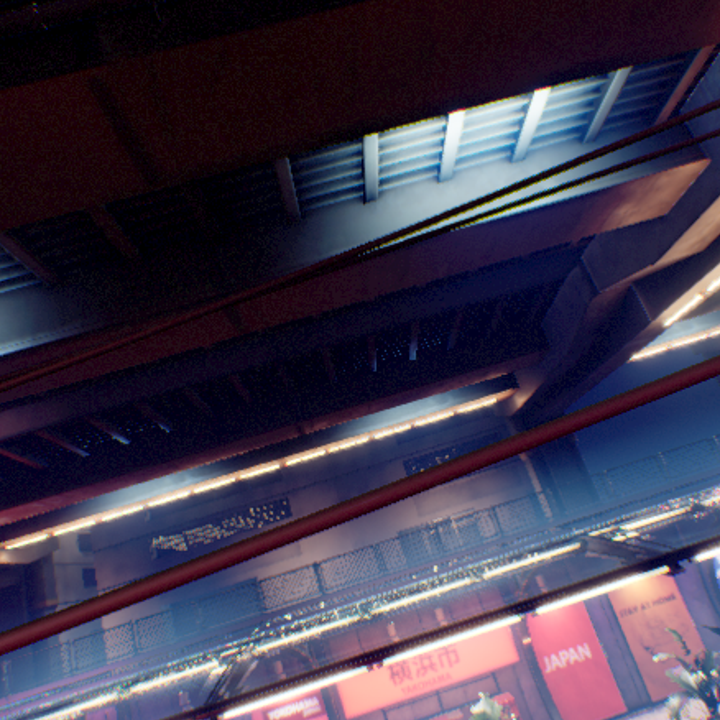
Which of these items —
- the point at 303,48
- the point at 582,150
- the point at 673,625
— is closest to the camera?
the point at 303,48

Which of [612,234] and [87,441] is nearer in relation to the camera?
[612,234]

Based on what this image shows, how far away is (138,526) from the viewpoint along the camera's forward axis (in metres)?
41.1

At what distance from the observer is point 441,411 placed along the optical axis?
90.9 ft

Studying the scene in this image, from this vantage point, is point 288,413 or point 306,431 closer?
point 288,413

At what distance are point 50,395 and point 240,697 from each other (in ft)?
41.7

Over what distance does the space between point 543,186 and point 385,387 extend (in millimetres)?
11731

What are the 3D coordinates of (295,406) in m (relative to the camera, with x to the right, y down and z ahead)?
(-2.71, 2.03, 22.00)

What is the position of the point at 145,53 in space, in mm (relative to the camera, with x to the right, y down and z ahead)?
(-2480, -3526, 6331)

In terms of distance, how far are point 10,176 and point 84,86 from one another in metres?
1.81

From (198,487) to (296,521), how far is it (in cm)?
2809

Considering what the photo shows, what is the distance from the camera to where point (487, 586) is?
65.2 ft

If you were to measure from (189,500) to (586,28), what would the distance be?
42219mm

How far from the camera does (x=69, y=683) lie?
19.1m

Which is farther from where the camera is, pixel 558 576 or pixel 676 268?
pixel 558 576

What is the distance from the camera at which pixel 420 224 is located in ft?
8.18

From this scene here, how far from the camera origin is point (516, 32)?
297 inches

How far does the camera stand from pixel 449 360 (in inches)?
887

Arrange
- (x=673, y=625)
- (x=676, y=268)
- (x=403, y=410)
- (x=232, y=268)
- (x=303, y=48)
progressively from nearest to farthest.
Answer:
(x=303, y=48)
(x=232, y=268)
(x=676, y=268)
(x=673, y=625)
(x=403, y=410)

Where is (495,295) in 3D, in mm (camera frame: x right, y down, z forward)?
(5069, -2358, 19749)

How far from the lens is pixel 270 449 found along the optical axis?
26.8 metres

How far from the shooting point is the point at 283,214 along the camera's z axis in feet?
39.3

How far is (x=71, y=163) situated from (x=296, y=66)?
130 inches
